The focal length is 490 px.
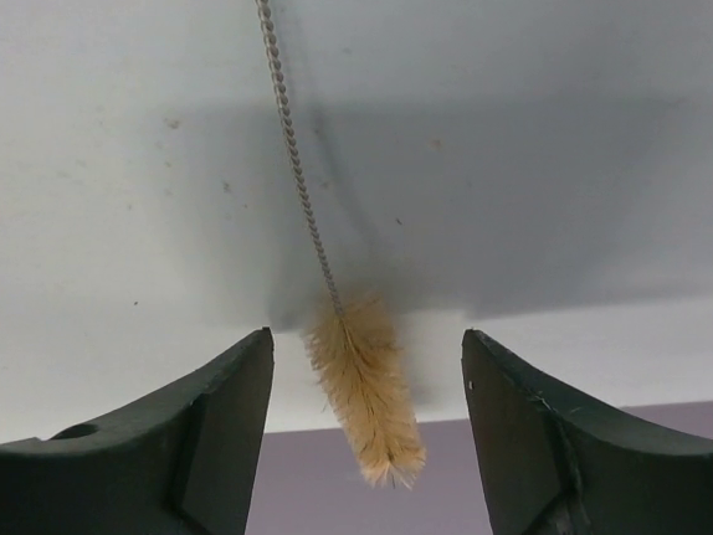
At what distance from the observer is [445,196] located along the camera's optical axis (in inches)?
4.75

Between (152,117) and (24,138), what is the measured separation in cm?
2.8

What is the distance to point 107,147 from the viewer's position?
106 millimetres

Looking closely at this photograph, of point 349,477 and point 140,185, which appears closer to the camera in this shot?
point 140,185

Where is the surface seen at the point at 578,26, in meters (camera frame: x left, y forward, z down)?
(-0.042, 0.090, -0.045)

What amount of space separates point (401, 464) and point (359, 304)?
0.242 ft

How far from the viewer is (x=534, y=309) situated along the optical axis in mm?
159

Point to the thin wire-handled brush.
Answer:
(362, 392)

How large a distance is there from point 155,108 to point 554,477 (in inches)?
3.85

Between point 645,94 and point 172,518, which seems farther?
point 645,94

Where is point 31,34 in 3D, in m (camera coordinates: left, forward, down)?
(0.058, 0.088, -0.042)

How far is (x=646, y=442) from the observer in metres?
0.06

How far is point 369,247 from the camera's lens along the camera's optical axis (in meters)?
0.13

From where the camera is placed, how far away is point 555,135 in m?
0.11

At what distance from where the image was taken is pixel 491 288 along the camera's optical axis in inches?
5.87

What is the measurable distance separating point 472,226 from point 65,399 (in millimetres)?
169

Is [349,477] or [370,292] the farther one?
[349,477]

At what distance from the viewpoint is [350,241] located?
0.430 feet
